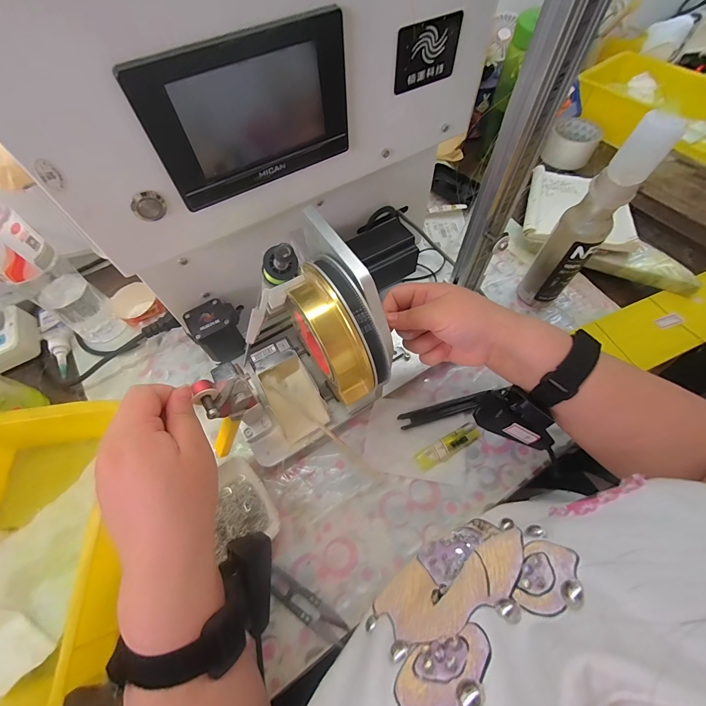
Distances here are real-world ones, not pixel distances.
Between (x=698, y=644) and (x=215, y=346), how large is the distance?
377mm

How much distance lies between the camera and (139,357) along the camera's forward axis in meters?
0.439

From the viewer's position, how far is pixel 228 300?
35.3 cm

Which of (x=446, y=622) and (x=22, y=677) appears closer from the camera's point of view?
(x=446, y=622)

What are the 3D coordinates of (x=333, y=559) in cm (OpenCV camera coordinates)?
(-2.0, 20.7, 32.9)

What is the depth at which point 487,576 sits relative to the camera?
0.228 meters

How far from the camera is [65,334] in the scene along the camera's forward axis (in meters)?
0.451

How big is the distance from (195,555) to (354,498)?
0.605ft

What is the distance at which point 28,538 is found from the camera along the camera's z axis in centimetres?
32.7

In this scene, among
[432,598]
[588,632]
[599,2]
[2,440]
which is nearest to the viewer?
[588,632]

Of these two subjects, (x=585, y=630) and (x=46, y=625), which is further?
(x=46, y=625)

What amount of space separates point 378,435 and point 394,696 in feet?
0.731

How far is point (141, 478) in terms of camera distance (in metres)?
0.196

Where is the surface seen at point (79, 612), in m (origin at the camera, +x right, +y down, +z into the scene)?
(-0.216, 0.205, 0.259)

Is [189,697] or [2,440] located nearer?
[189,697]

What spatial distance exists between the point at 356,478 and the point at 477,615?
182 millimetres

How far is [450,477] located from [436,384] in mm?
108

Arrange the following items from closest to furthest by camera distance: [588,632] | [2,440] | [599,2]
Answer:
[588,632]
[599,2]
[2,440]

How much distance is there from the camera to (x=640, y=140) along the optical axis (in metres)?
0.273

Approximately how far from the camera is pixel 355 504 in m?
0.352

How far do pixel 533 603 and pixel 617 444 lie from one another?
6.14 inches

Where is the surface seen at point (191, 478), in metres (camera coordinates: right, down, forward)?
(-0.103, 0.080, 0.209)

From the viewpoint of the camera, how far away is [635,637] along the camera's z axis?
0.499 ft
